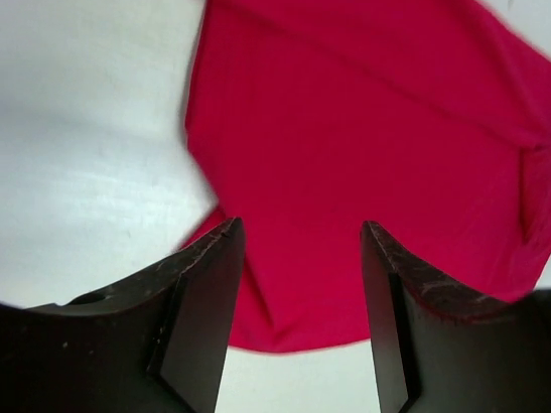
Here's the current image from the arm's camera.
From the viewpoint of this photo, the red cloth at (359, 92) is twenty-nine centimetres away.
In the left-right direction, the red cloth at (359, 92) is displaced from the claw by four centimetres to the right.
